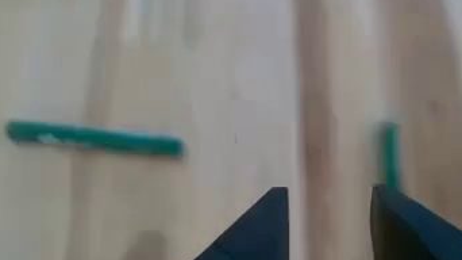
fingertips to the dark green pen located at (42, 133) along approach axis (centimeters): 8
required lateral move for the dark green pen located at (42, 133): left
